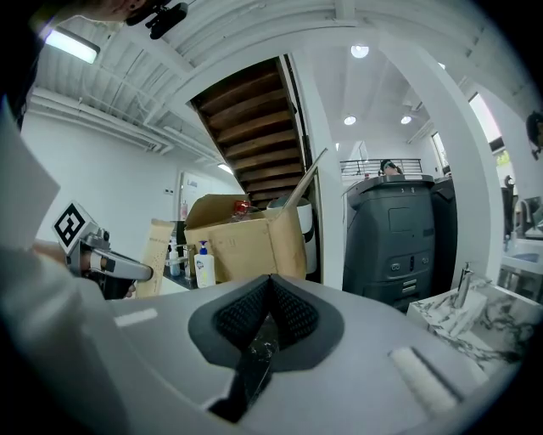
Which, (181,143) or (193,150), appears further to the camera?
(193,150)

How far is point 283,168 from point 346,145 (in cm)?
480.7

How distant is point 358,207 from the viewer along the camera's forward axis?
680 millimetres

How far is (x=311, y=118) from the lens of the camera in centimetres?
62.7

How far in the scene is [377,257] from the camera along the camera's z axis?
1.804ft

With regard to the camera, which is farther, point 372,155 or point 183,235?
point 372,155

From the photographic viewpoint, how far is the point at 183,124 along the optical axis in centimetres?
164.5

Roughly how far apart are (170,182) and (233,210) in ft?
7.484

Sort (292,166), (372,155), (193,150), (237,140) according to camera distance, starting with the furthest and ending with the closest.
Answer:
(372,155)
(193,150)
(292,166)
(237,140)

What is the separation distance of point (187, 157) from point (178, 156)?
0.751 ft

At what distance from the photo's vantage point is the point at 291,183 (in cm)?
224.7

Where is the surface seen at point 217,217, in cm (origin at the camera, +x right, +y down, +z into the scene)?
(-36.6, 3.0, 81.7)

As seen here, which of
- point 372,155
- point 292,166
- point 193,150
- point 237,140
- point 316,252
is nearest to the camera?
point 316,252

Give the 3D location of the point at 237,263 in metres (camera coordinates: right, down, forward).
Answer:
(-0.137, 0.195, 0.468)

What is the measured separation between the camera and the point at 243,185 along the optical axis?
2.416 m

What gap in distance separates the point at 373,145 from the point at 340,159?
64.90 inches

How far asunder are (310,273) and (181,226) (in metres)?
1.360

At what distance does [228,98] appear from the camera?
1.264 m

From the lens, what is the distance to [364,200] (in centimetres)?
63.8

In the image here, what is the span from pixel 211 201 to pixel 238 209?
0.301 metres

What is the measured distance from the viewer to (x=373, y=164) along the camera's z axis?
4684 millimetres

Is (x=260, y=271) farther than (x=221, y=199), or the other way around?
(x=221, y=199)

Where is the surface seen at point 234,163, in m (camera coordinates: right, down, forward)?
(-0.662, -0.871, 2.112)
